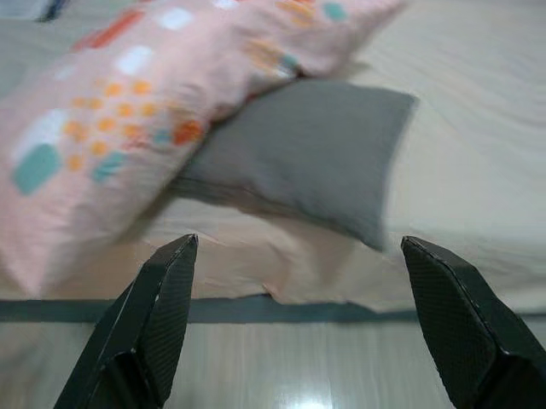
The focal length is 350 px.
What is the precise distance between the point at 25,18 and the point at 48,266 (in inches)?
35.24

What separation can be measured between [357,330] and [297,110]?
600mm

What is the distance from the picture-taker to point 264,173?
425 millimetres

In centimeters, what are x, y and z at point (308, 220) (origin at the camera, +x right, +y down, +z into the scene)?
(4.5, 2.5, 44.0)

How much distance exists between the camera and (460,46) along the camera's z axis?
0.873 meters

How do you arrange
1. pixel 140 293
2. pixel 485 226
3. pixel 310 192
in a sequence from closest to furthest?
1. pixel 140 293
2. pixel 310 192
3. pixel 485 226

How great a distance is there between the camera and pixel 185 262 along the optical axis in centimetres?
9.9

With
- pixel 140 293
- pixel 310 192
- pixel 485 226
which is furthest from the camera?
pixel 485 226

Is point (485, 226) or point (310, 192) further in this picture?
point (485, 226)

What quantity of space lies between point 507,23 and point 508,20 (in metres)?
0.018

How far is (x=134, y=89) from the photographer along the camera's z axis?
34.5cm

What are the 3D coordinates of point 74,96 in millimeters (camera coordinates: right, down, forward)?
(-200, -105, 352)

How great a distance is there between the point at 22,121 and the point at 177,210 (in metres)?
0.205

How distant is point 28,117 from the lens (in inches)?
14.10

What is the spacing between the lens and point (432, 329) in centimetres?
9.3

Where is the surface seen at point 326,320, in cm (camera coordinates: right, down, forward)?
(13.0, 29.0, 84.2)

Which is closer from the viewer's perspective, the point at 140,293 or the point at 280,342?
the point at 140,293

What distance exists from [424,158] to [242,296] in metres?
0.412

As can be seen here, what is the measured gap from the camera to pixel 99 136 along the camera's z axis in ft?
1.082

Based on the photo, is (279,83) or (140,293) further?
(279,83)

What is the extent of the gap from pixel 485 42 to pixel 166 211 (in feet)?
2.979

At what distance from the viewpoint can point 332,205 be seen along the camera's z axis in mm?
411

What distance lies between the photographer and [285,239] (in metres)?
0.496
